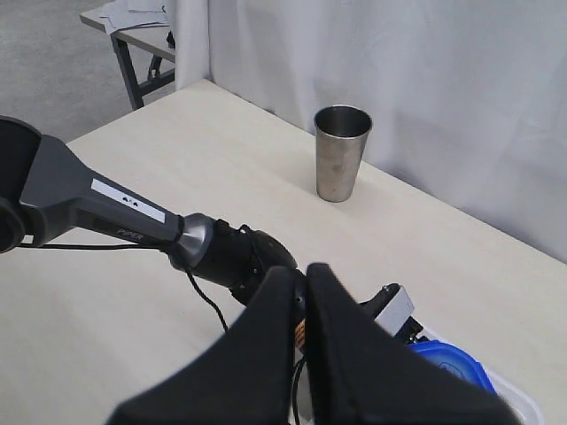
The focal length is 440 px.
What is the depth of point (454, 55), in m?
0.616
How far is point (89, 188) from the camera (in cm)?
32.9
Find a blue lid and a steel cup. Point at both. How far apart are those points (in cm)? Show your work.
Blue lid: at (447, 361), depth ≈ 35.7 cm
Steel cup: at (341, 153), depth ≈ 65.5 cm
Offset in the image plane ≈ 20.3 cm
Depth offset = 65.5 - 35.7 = 29.8 cm
Distance = sqrt(offset in the image plane^2 + depth offset^2) = sqrt(20.3^2 + 29.8^2) = 36.1 cm
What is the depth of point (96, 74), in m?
2.634
